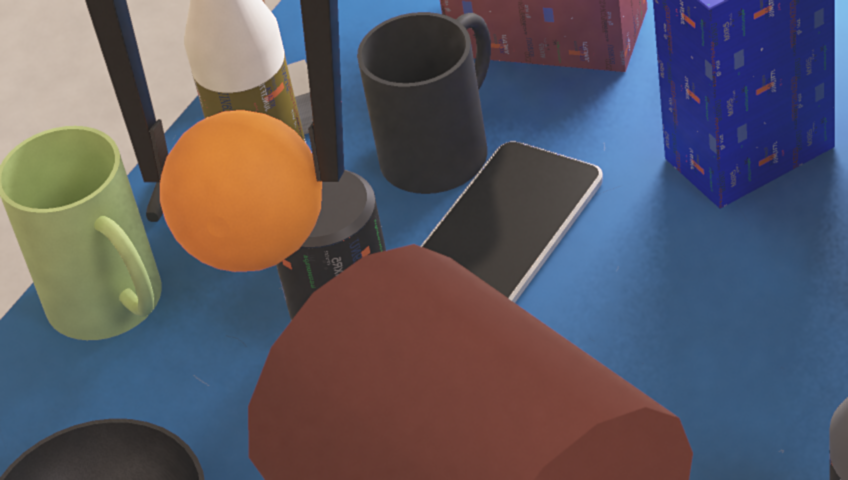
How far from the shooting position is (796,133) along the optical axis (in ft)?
4.430

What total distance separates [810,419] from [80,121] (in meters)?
1.651

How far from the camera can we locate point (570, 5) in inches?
56.38

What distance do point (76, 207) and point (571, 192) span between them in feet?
1.056

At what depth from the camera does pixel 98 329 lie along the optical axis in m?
1.342

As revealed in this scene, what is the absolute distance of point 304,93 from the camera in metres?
1.439

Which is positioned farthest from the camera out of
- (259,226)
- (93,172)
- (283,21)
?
(283,21)

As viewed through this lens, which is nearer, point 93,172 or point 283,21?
point 93,172

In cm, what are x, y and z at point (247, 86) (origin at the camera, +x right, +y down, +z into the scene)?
(-11.1, -9.6, 132.3)

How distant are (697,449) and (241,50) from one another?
371mm

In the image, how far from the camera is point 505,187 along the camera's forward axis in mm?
1385

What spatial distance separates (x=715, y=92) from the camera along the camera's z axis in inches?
50.61

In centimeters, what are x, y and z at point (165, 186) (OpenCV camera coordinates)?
(-10.8, -2.2, 88.6)

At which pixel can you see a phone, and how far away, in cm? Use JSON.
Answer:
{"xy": [514, 215], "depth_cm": 136.5}

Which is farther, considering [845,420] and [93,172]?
[93,172]

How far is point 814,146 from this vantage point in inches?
53.86

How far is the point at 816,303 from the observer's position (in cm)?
128.7

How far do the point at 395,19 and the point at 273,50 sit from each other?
102mm
